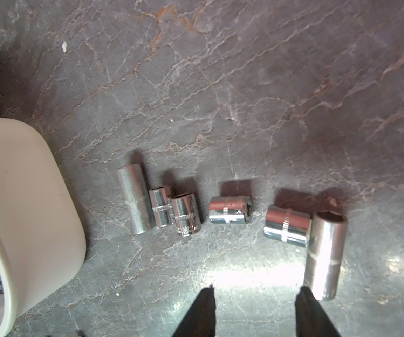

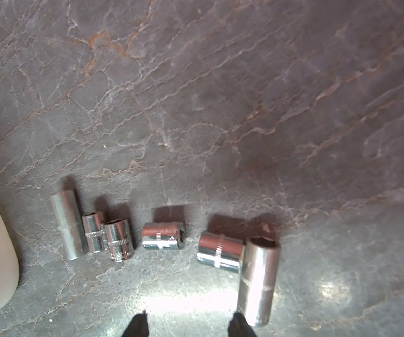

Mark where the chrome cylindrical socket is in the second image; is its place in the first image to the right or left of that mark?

right

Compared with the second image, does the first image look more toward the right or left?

left

